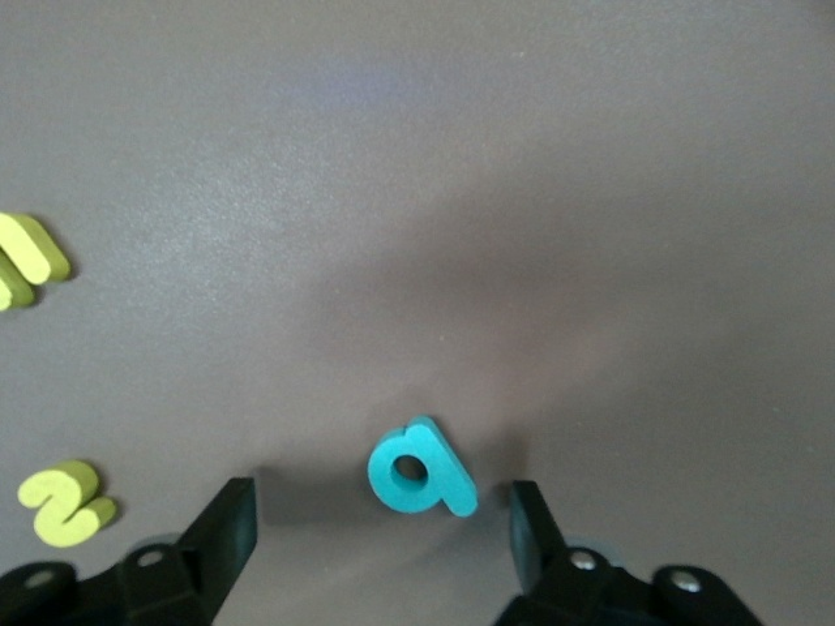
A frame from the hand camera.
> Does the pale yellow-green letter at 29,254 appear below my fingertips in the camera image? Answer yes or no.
no
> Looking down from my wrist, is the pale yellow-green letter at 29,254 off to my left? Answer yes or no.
yes
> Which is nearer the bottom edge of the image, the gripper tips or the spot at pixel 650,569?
the spot at pixel 650,569
